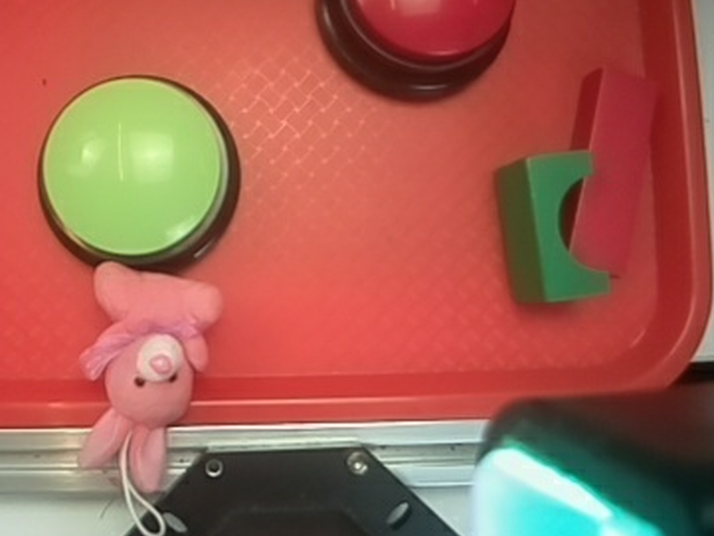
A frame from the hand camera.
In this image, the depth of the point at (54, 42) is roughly 27 centimetres.
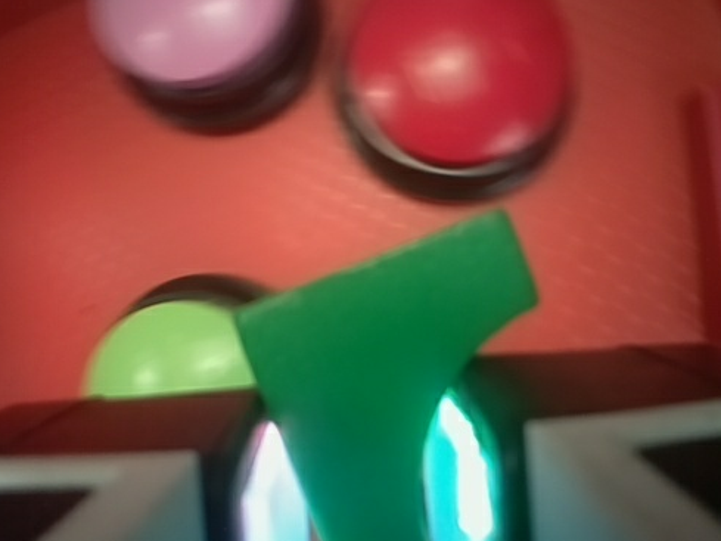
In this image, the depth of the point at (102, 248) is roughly 20 centimetres.
